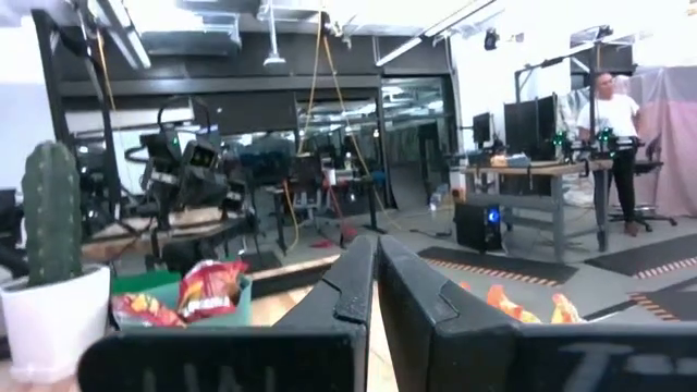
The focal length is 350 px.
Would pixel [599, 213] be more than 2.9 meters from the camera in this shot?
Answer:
Yes
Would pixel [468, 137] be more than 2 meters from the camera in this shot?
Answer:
Yes
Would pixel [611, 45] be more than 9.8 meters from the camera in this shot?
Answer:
No
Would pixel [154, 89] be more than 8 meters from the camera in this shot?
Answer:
No
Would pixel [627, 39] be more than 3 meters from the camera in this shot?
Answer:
Yes
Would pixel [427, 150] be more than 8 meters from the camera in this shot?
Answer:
No
